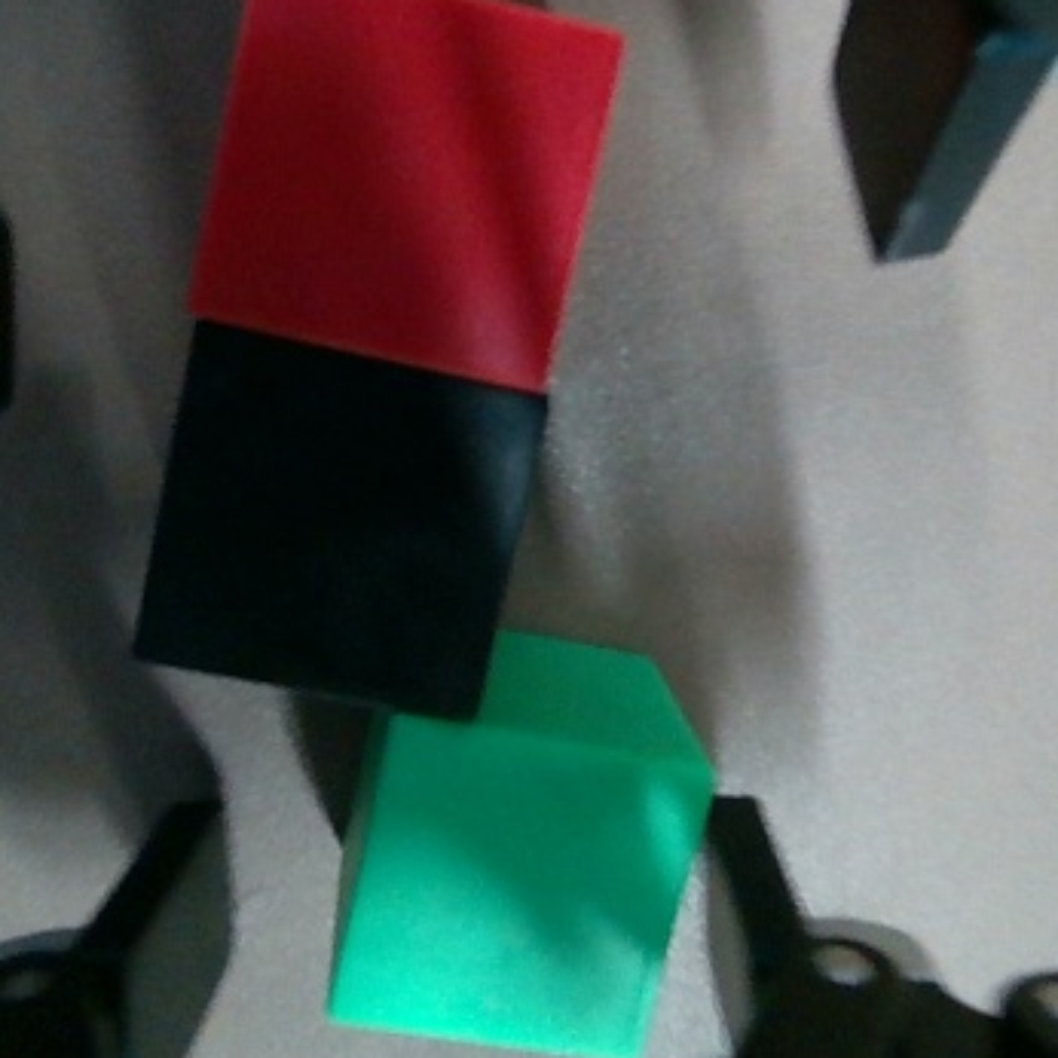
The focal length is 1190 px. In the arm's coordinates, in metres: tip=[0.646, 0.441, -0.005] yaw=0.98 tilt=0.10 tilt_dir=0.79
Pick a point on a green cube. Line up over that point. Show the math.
Green cube: pixel (521, 869)
Going straight down, the gripper lands at: (464, 845)
Offset right in the picture ≈ 0.004 m
Offset up in the picture ≈ 0.016 m (as if seen from straight overhead; perspective puts the point's pixel below the landing spot)
Picture right, in the arm's axes = (cos(yaw), sin(yaw)) = (cos(0.98), sin(0.98)) = (0.557, 0.830)
Picture up, in the arm's axes = (-sin(yaw), cos(yaw)) = (-0.830, 0.557)
Move = offset right × picture right + offset up × picture up = 0.004 × (0.557, 0.830) + 0.016 × (-0.830, 0.557) = (-0.011, 0.012) m
Goal = tip + move = (0.646, 0.441) + (-0.011, 0.012) = (0.635, 0.453) m
Length of the move = √((-0.011)² + 0.012²) = 0.016 m
Lined up already (within 0.02 m)? 0.016 < 0.02, so yes
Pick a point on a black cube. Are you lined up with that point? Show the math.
Black cube: pixel (337, 518)
Going straight down, the gripper lands at: (464, 845)
Offset right in the picture ≈ -0.014 m
Offset up in the picture ≈ 0.055 m
Picture right, in the arm's axes = (cos(yaw), sin(yaw)) = (cos(0.98), sin(0.98)) = (0.557, 0.830)
Picture up, in the arm's axes = (-sin(yaw), cos(yaw)) = (-0.830, 0.557)
Move = offset right × picture right + offset up × picture up = -0.014 × (0.557, 0.830) + 0.055 × (-0.830, 0.557) = (-0.053, 0.019) m
Goal = tip + move = (0.646, 0.441) + (-0.053, 0.019) = (0.593, 0.460) m
Length of the move = √((-0.053)² + 0.019²) = 0.056 m
Lined up (within 0.02 m)? 0.056 ≥ 0.02, so no
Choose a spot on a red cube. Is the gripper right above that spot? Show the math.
Red cube: pixel (408, 169)
Going straight down, the gripper lands at: (464, 845)
Offset right in the picture ≈ -0.006 m
Offset up in the picture ≈ 0.089 m
Picture right, in the arm's axes = (cos(yaw), sin(yaw)) = (cos(0.98), sin(0.98)) = (0.557, 0.830)
Picture up, in the arm's axes = (-sin(yaw), cos(yaw)) = (-0.830, 0.557)
Move = offset right × picture right + offset up × picture up = -0.006 × (0.557, 0.830) + 0.089 × (-0.830, 0.557) = (-0.077, 0.045) m
Goal = tip + move = (0.646, 0.441) + (-0.077, 0.045) = (0.569, 0.486) m
Length of the move = √((-0.077)² + 0.045²) = 0.089 m
Lined up (within 0.02 m)? 0.089 ≥ 0.02, so no
